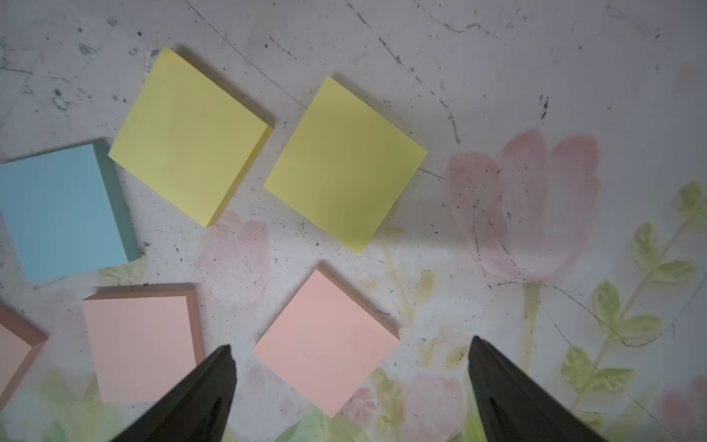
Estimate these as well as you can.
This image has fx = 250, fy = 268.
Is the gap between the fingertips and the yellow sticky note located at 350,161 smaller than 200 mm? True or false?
true
